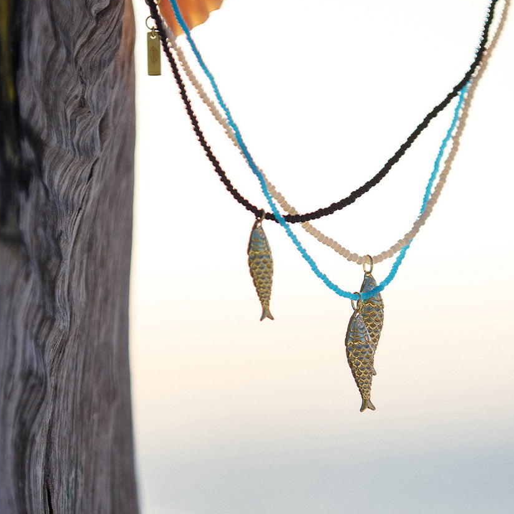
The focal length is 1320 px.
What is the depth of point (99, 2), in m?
0.278
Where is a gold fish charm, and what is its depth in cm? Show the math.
Location: (360, 355)
Edges: (358, 302), (366, 407)
Size in pixels = √((366 - 358)² + (407 - 302)²) = 105 px
Real size ≈ 2.7 cm
Distance = focal length · real size / size in pixels = 1320 · 2.7 / 105 = 33.9 cm
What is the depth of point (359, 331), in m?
0.333
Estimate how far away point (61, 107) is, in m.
0.266
